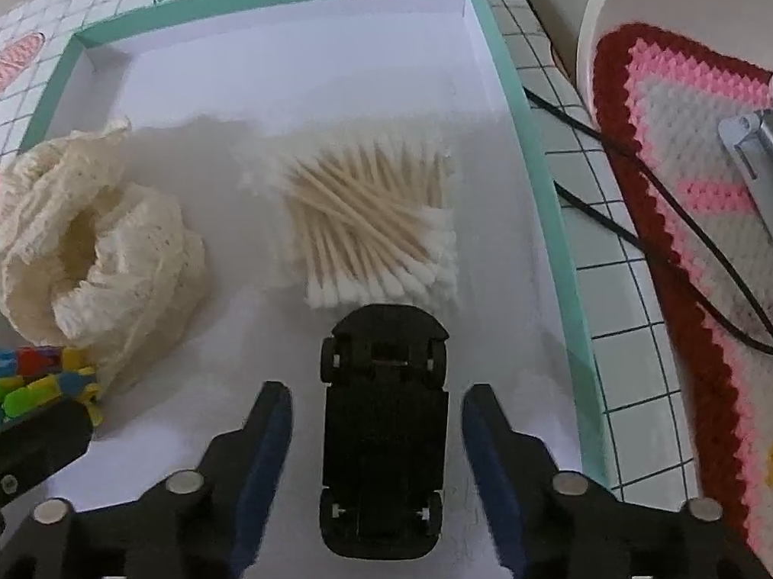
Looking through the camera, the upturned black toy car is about 98 mm away.
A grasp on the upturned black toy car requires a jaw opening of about 27 mm.
